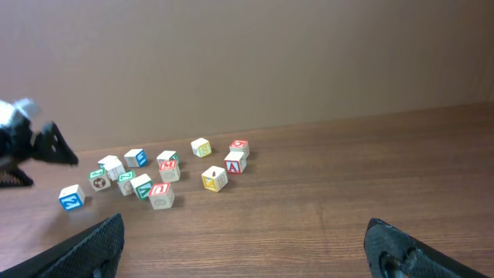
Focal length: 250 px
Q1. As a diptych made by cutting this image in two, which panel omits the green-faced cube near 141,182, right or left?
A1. right

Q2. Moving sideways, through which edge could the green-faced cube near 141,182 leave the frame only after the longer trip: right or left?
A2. right

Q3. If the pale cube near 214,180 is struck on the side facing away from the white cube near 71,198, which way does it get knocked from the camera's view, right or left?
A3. left

